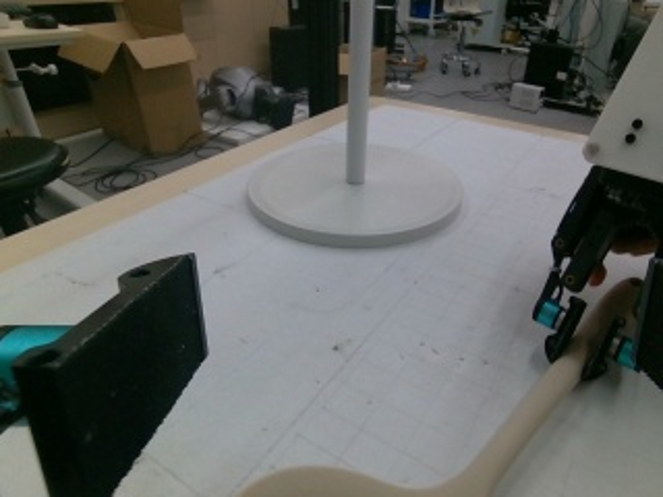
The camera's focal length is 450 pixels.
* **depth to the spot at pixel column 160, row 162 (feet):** 7.0
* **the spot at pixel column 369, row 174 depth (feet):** 1.5
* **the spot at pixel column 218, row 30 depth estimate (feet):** 8.4
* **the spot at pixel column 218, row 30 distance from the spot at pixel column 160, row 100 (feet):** 2.4
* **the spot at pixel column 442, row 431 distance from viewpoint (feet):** 0.7
